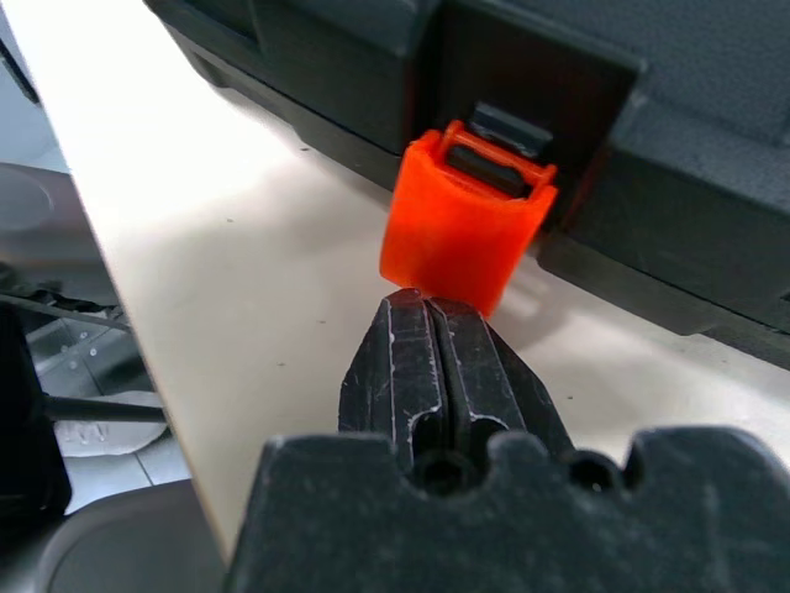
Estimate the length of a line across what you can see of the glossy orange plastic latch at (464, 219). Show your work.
True size ≈ 2.8 cm
Edges: (396, 187), (525, 249)
Size in the image = √((525 - 396)² + (249 - 187)²) = 143 px
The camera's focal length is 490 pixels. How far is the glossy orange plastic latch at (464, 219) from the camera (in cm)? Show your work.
Distance = focal length · true size / size in the image = 490 · 2.8 / 143 = 9.6 cm
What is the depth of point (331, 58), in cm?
9.3
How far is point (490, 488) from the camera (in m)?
0.054
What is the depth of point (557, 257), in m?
0.107
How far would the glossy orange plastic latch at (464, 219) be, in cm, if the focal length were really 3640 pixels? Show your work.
Distance = focal length · true size / size in the image = 3640 · 2.8 / 143 = 71.3 cm
